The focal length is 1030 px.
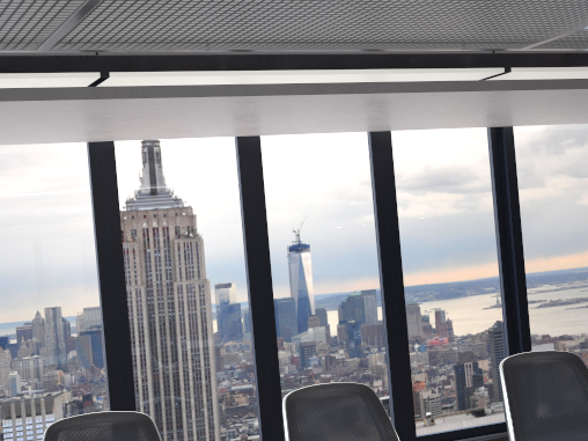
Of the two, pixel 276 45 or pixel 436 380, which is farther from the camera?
pixel 436 380

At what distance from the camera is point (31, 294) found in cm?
691

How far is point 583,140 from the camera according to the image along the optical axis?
9.11 meters

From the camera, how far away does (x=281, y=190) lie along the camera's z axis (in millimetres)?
7832

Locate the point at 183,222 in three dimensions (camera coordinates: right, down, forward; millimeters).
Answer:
(-807, 17, 7448)

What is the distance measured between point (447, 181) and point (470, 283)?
0.85 m

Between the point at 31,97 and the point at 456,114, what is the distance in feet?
11.0

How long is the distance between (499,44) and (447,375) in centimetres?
529

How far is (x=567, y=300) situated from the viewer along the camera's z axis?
893cm

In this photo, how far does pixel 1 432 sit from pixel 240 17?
4.84 meters

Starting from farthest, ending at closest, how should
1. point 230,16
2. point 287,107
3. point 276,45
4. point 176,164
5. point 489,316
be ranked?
point 489,316, point 176,164, point 287,107, point 276,45, point 230,16

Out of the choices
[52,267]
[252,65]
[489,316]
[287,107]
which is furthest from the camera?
[489,316]

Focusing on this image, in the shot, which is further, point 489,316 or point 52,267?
point 489,316

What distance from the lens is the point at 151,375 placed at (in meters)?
7.26

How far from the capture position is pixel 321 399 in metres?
3.89

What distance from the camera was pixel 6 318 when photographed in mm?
6815

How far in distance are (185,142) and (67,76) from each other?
136 inches

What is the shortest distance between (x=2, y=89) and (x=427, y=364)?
14.9 ft

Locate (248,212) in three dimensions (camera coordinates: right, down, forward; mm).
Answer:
(-344, -59, 7676)

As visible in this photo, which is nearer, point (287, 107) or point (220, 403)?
point (287, 107)

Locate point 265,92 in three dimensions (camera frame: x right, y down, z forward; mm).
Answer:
(-158, -699, 5635)

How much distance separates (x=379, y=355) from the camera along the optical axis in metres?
8.13

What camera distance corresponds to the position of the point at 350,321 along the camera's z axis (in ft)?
26.3
